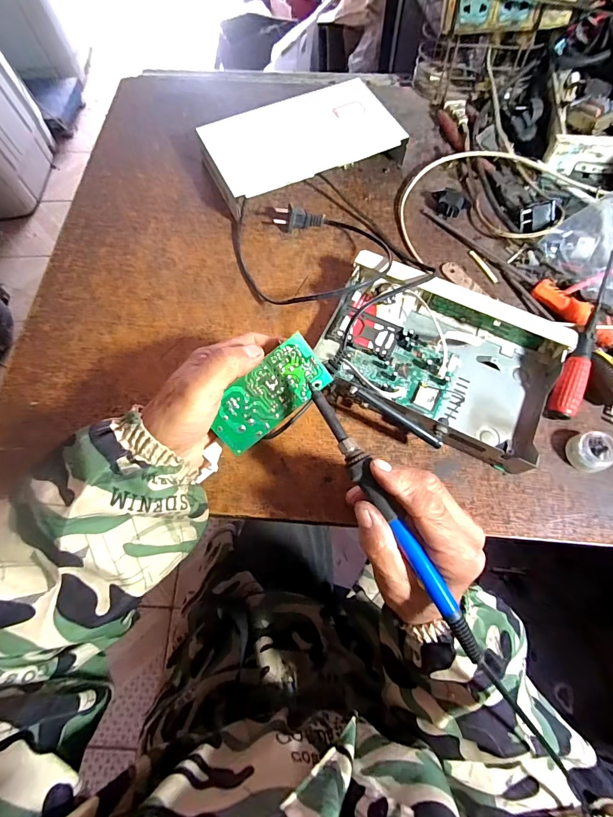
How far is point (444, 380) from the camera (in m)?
0.349
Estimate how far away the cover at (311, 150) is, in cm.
46.2
